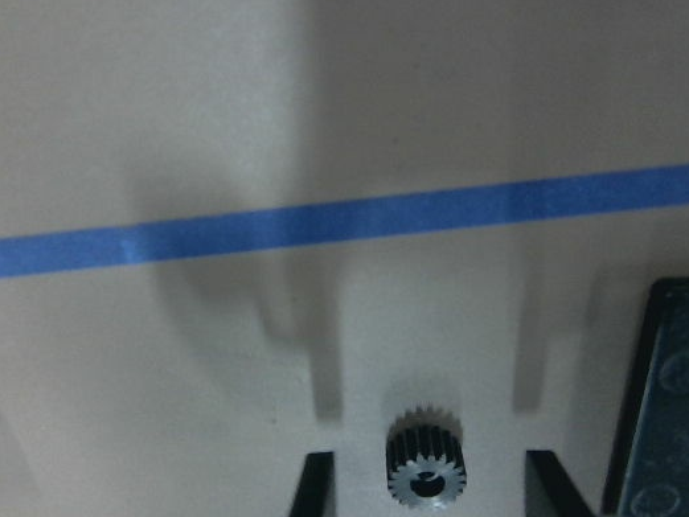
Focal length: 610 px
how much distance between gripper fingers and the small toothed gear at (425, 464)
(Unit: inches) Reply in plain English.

Straight-line range from the fingertips to the small toothed gear at (425, 464): 0.2 in.

